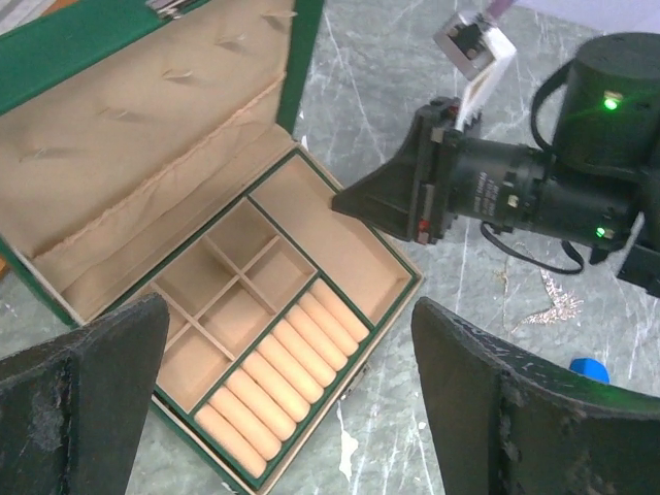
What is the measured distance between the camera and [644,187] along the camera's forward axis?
255 millimetres

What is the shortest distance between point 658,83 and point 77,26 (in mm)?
261

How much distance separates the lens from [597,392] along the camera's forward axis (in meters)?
0.075

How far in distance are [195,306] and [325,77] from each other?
0.309 meters

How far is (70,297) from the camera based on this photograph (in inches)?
10.92

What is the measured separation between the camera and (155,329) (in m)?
0.133

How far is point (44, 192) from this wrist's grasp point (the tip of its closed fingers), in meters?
0.149

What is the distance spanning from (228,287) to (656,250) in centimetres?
26.7

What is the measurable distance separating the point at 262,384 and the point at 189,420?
55 millimetres

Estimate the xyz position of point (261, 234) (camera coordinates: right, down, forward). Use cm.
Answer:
(-5.4, -1.0, 34.8)

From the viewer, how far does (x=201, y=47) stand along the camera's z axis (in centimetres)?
23.6

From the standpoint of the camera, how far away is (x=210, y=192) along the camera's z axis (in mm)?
335

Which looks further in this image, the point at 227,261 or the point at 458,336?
the point at 227,261

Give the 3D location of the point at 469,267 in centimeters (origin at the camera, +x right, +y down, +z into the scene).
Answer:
(15.6, 2.3, 51.0)

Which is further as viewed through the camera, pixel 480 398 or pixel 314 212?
pixel 314 212

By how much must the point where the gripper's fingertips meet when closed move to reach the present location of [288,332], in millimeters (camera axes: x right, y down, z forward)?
(-18, 46, 188)

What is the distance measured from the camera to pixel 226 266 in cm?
33.2

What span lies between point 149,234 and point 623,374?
58.4cm

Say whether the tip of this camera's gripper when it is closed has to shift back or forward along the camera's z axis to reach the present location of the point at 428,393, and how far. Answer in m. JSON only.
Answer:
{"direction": "back", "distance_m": 0.021}

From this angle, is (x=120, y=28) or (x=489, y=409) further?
(x=120, y=28)

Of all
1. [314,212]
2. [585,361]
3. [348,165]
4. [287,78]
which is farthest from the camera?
[585,361]

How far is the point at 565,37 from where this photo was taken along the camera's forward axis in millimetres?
743

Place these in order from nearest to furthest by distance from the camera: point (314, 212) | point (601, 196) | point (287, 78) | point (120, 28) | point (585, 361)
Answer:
point (120, 28) < point (601, 196) < point (287, 78) < point (314, 212) < point (585, 361)

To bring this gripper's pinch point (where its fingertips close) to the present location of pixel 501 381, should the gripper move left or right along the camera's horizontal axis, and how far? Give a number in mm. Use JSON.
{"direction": "right", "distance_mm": 45}

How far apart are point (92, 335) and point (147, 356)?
31 mm

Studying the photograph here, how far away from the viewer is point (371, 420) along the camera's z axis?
406 mm

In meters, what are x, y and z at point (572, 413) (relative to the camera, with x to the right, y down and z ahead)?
(0.033, 0.022, 0.061)
